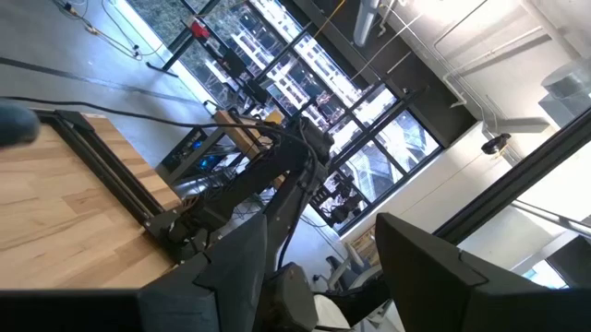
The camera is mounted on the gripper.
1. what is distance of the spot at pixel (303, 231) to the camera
That's 418.1 centimeters.
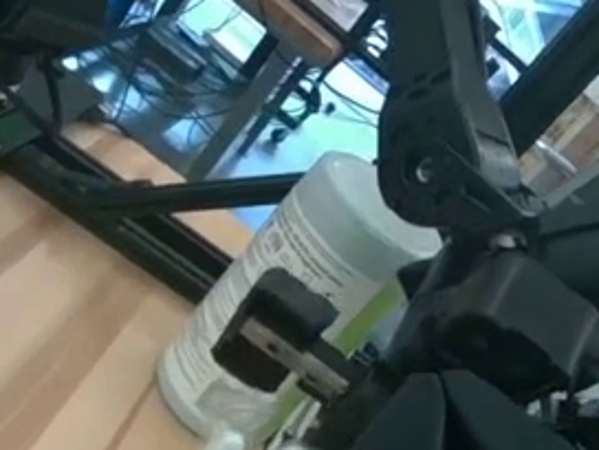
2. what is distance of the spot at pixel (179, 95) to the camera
That's 277.9 centimeters.
